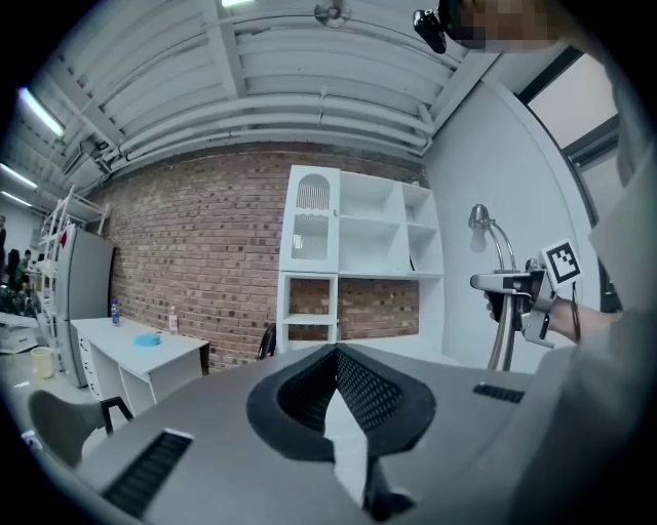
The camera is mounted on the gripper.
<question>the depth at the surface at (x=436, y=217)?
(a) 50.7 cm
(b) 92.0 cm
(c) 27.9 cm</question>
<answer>(b)</answer>
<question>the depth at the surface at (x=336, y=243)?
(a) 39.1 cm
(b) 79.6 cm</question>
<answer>(b)</answer>
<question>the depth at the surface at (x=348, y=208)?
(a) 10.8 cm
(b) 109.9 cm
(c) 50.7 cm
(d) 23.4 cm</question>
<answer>(b)</answer>
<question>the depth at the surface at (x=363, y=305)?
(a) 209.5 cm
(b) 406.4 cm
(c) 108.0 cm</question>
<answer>(c)</answer>
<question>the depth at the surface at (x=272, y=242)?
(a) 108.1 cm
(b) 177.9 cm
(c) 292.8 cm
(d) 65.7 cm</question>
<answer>(a)</answer>
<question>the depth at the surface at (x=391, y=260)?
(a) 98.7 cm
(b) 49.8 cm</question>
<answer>(a)</answer>
